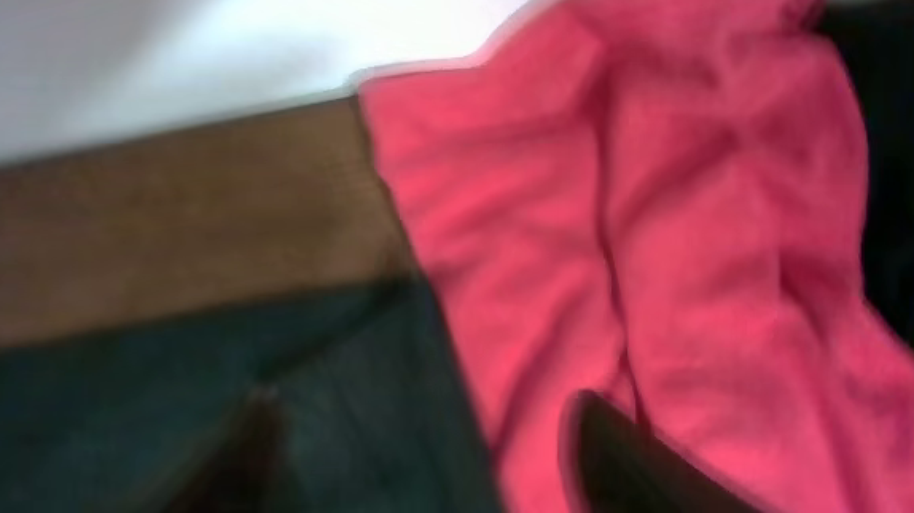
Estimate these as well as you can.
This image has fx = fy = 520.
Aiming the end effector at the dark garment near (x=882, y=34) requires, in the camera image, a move up.
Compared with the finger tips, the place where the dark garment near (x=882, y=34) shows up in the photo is higher.
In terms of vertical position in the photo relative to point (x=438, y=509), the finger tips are further up.
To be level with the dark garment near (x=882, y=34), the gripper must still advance 129mm.
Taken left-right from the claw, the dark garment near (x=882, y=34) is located 169mm to the right.
